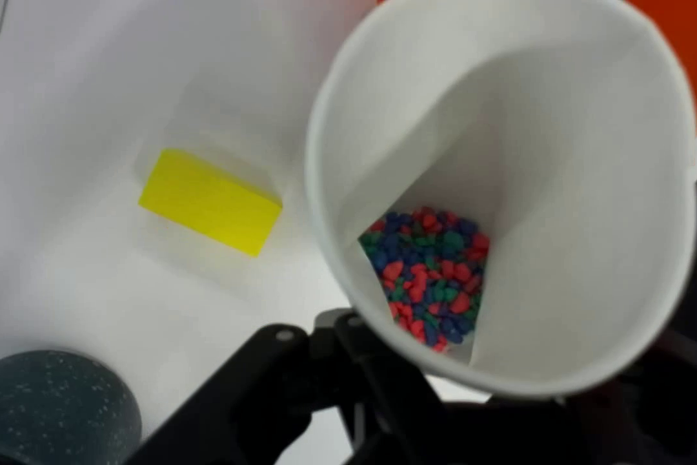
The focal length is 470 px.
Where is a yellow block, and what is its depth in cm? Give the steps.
Position in the image: (196, 194)
Edges: (151, 173), (271, 228)
Apparent size = sqrt((271 - 151)^2 + (228 - 173)^2) = 132 px
True size: about 5.8 cm
Distance from the camera = focal length * true size / apparent size = 470 * 5.8 / 132 = 20.7 cm
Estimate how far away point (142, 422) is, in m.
0.257
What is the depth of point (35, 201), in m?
0.231
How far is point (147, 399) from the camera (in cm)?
25.8
